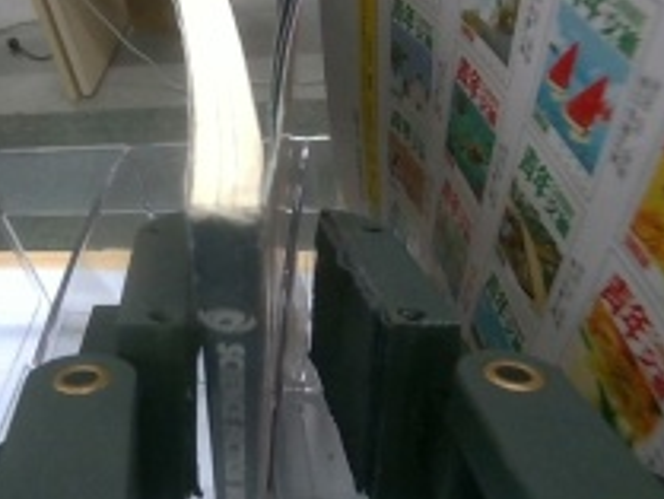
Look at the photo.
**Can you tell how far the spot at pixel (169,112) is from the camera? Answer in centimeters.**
roughly 163.1 cm

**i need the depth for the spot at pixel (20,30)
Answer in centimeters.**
roughly 197.8 cm

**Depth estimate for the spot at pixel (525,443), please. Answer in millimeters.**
roughly 65 mm

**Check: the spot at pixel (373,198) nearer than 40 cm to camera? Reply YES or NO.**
YES

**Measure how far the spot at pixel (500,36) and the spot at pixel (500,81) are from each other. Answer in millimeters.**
roughly 9 mm

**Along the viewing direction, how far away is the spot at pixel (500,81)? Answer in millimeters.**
roughly 145 mm

